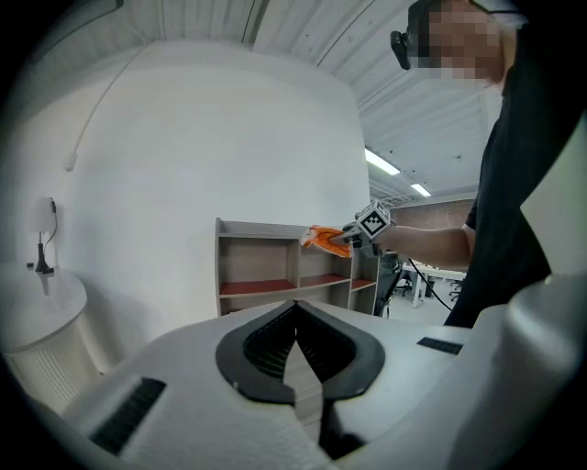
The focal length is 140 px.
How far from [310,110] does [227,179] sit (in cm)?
74.2

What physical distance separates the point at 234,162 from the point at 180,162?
251mm

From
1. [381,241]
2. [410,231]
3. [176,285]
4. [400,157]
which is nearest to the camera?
[410,231]

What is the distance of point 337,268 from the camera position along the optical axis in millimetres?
772

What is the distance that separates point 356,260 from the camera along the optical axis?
88.4 cm

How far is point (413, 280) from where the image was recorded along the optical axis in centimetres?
237.6

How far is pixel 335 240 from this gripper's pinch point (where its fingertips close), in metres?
0.352

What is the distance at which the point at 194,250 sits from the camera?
50.8 centimetres

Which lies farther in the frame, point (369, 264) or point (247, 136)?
point (369, 264)

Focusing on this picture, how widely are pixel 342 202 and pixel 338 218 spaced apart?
10.8 cm

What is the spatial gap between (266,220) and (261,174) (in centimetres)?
22.4

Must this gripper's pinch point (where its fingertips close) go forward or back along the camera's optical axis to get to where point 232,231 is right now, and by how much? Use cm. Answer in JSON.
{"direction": "forward", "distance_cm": 45.4}

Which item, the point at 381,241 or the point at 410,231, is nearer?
the point at 410,231

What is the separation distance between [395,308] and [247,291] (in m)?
2.860

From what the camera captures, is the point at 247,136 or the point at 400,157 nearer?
the point at 247,136

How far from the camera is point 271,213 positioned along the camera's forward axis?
645mm

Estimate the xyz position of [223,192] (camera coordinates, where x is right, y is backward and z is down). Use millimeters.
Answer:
(-307, -559, -176)

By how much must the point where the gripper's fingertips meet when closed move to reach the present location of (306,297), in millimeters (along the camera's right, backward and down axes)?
(67, -612, 310)

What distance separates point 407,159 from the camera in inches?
88.90

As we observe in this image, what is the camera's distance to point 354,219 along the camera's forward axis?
0.875m

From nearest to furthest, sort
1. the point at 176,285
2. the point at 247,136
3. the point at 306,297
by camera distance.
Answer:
the point at 176,285
the point at 247,136
the point at 306,297

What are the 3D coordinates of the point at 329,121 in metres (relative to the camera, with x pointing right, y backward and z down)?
(0.262, -0.822, -0.794)

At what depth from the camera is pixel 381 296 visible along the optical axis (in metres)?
1.180

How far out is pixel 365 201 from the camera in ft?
3.058

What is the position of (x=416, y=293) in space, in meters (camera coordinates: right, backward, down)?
(2.311, -1.957, 1.142)

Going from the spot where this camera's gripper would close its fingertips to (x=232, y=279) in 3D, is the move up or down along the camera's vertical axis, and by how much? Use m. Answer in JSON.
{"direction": "down", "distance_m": 0.157}

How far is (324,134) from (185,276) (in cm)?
110.8
